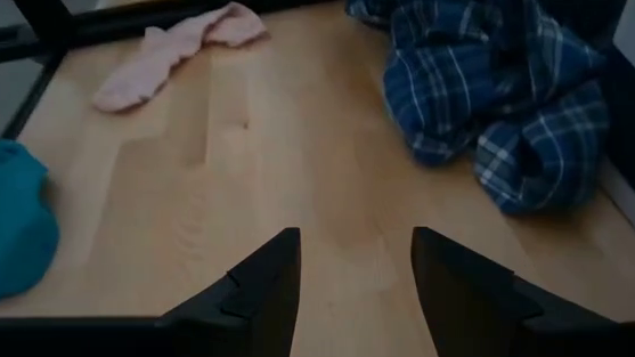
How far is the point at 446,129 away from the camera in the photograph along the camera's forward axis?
28.3 centimetres

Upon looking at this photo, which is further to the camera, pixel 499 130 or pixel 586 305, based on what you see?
pixel 499 130

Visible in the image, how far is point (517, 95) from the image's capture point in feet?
0.866

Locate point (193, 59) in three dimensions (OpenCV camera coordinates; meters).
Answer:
(-0.151, -0.144, 0.450)

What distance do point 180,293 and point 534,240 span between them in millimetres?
243

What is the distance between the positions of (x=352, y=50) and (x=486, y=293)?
40.1 cm

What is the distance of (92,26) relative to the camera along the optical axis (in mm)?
510

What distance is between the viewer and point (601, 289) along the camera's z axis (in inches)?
8.74

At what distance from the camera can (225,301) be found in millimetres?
63

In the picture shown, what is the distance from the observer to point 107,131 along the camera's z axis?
0.375 m

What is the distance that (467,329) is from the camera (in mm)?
73

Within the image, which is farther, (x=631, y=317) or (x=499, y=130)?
(x=499, y=130)

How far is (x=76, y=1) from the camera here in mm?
546

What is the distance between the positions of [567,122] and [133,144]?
1.187 ft

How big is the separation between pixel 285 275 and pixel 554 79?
0.852 ft

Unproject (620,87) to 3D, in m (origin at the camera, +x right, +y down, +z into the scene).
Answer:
(0.195, -0.059, 0.234)

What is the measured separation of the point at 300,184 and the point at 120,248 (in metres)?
0.146

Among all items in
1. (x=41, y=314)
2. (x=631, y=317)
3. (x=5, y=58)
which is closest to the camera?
(x=631, y=317)

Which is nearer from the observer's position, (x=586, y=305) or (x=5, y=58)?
(x=586, y=305)

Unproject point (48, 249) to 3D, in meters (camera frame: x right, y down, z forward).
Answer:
(-0.203, 0.053, 0.278)

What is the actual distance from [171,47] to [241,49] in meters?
0.088

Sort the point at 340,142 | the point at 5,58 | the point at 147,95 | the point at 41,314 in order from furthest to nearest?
the point at 5,58 > the point at 147,95 > the point at 340,142 > the point at 41,314

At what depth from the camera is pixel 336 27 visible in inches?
18.45
